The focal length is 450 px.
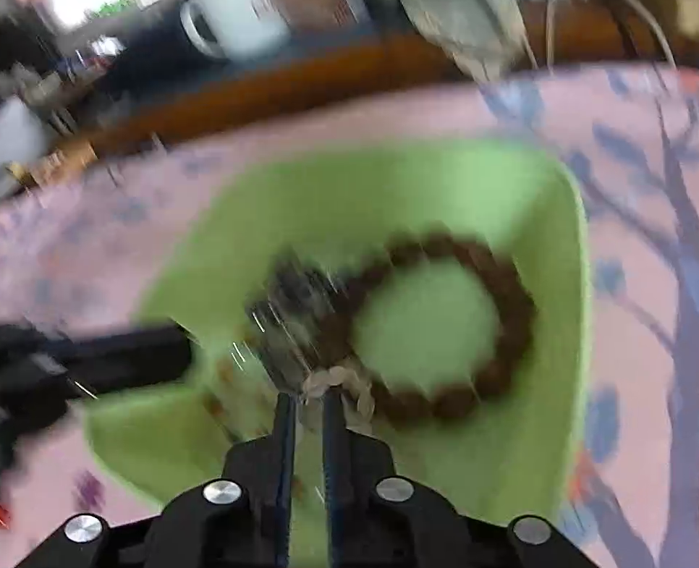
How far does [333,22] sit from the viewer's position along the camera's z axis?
0.37 m

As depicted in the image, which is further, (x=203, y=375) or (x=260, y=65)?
(x=260, y=65)

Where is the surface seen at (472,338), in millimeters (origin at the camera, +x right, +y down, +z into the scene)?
(51, 22, 178)

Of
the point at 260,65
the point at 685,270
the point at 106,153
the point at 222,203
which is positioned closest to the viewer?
the point at 685,270

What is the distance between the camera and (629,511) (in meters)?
0.12

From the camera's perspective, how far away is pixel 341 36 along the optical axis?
0.36 meters

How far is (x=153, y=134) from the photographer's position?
438 millimetres

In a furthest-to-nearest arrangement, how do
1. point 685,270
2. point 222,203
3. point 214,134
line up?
1. point 214,134
2. point 222,203
3. point 685,270

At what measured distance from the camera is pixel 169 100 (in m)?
0.41

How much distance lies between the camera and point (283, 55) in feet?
1.23

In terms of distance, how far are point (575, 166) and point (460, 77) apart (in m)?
0.14

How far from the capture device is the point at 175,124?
0.42 m

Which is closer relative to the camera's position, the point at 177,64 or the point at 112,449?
the point at 112,449

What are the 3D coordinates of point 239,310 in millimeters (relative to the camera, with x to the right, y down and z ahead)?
(-56, 13, 221)

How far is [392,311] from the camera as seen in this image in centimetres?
19.9

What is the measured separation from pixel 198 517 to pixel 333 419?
4.3 cm

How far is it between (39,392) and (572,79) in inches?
13.78

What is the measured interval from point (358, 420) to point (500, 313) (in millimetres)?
70

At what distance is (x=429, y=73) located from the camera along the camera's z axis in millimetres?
329

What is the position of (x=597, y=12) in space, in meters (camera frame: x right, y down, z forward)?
(0.202, -0.214, 0.264)

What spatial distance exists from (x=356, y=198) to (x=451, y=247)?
0.05 meters

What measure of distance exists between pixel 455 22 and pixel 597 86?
0.376 feet

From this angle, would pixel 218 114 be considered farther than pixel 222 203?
Yes
